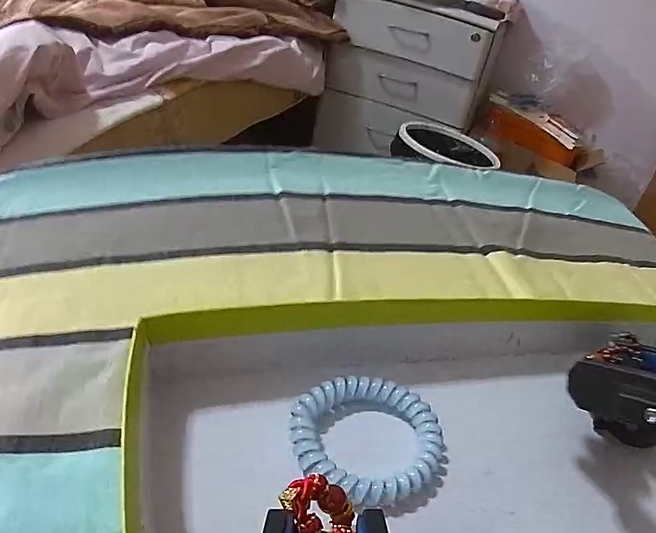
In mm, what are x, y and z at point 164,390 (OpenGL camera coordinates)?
(-59, -42, -166)

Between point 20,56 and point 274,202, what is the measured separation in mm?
496

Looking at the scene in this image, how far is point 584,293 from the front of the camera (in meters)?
0.281

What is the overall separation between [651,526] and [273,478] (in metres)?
0.160

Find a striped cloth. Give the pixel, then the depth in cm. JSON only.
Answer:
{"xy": [14, 397], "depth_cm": 15.7}

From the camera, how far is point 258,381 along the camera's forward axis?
17.8 cm

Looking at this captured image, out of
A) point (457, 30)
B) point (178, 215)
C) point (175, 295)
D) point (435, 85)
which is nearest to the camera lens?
point (175, 295)

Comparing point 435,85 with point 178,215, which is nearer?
point 178,215

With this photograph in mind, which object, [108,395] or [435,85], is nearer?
[108,395]

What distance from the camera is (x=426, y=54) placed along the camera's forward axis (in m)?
1.128

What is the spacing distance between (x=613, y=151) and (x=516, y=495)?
163.7cm

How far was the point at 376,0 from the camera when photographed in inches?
43.00

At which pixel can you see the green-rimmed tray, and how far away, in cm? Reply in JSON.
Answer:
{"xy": [132, 477], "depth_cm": 11.5}

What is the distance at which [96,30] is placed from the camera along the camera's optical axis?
750 mm

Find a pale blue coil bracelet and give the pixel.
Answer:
[367, 433]

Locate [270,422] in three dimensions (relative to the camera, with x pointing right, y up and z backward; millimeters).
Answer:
(-20, -55, -167)

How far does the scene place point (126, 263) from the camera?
0.749 feet

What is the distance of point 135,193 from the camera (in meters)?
0.277

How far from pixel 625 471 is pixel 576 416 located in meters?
0.035

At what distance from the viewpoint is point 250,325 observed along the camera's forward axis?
0.172m
